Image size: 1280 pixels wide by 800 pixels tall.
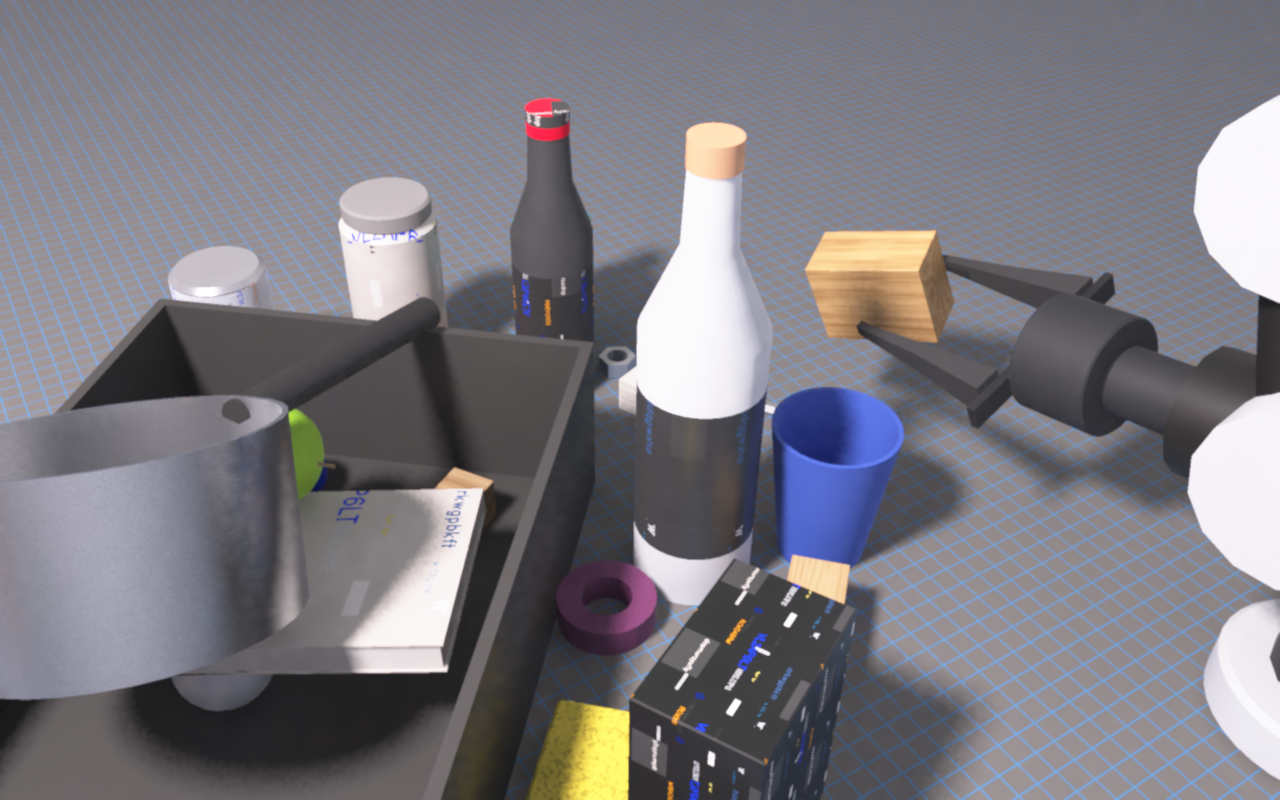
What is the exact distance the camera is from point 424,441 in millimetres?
819

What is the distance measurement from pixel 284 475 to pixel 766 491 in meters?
0.38

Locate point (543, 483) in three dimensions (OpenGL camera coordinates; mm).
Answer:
(-54, -46, -642)

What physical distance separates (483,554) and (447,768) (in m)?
0.27

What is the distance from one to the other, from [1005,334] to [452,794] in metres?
0.66

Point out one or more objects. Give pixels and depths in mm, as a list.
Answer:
- bottle (701, 385): 629 mm
- block (881, 283): 770 mm

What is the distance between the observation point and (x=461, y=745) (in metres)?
0.51

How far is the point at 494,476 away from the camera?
32.44 inches

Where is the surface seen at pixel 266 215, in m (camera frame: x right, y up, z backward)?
(-0.365, 0.180, -1.132)

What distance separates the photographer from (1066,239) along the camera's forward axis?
3.670 ft

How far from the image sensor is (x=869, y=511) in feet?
2.37

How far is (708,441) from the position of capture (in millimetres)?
652

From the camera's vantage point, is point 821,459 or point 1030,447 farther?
point 1030,447

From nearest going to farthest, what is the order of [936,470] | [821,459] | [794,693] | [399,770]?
1. [794,693]
2. [399,770]
3. [821,459]
4. [936,470]

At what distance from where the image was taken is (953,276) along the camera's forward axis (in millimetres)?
1060

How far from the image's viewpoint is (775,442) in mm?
713

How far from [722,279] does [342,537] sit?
0.27 m

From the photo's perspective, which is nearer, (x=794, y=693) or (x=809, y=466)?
(x=794, y=693)
